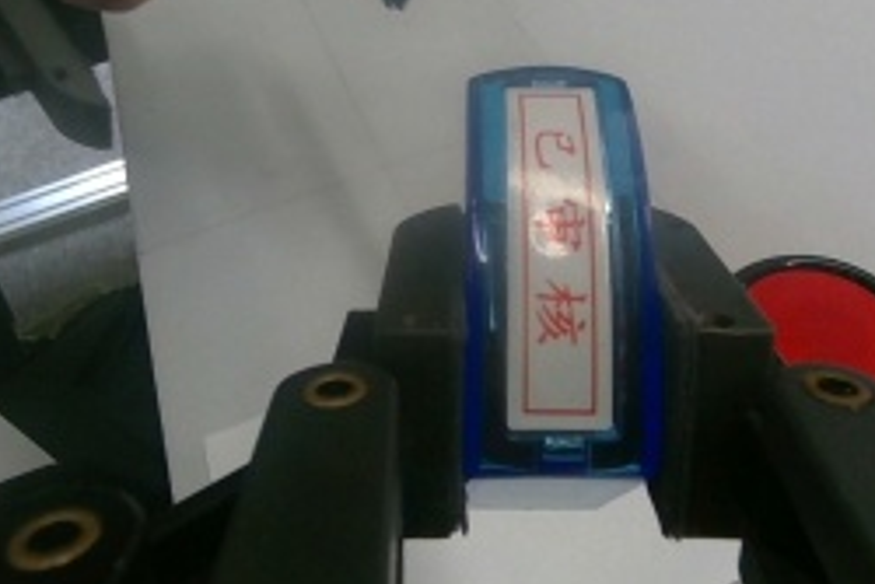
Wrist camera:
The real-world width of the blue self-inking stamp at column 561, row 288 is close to 2.1 centimetres.
